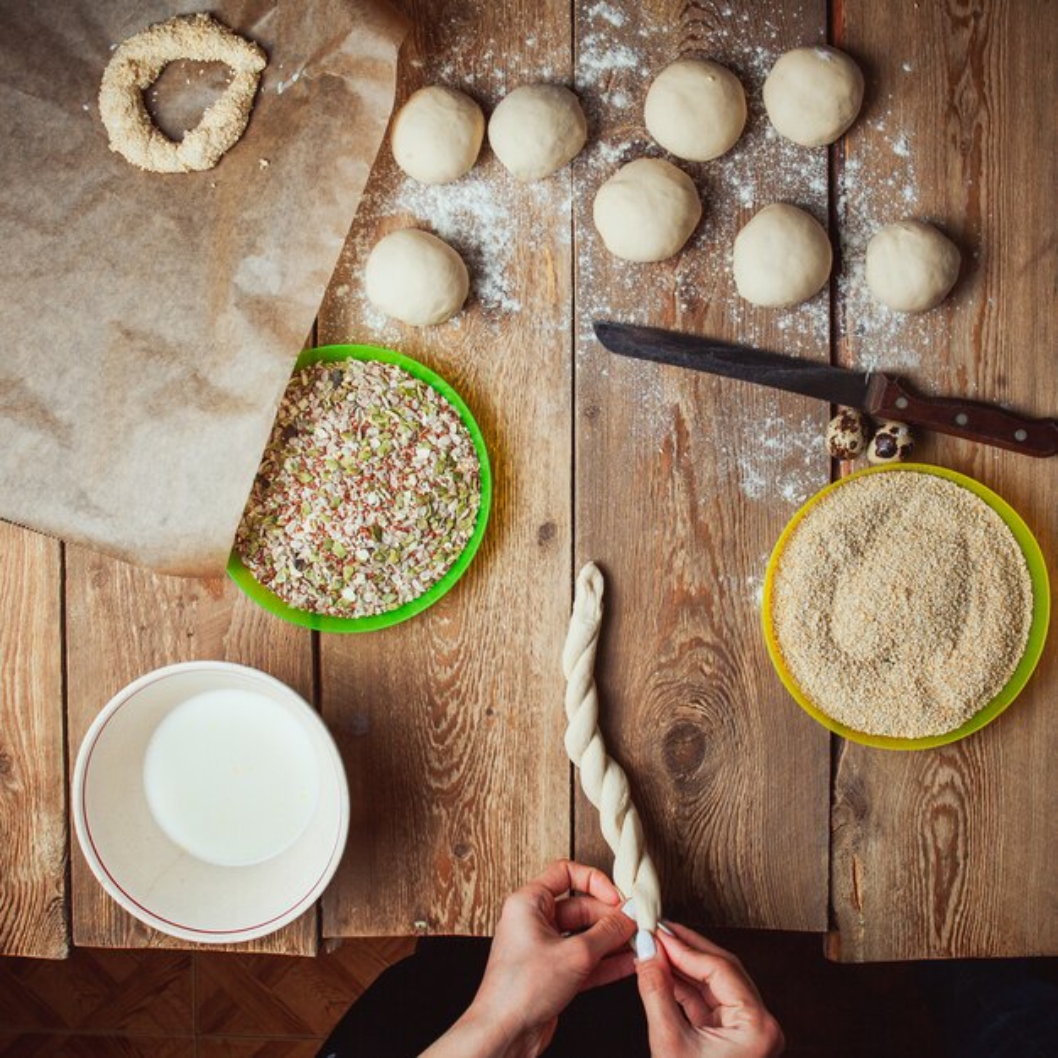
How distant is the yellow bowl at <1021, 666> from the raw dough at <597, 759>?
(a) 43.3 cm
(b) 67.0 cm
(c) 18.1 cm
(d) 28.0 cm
(d)
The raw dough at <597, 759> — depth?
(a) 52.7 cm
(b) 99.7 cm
(b)
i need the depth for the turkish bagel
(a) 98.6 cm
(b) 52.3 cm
(a)
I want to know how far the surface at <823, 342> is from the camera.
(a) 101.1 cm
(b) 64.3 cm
(a)
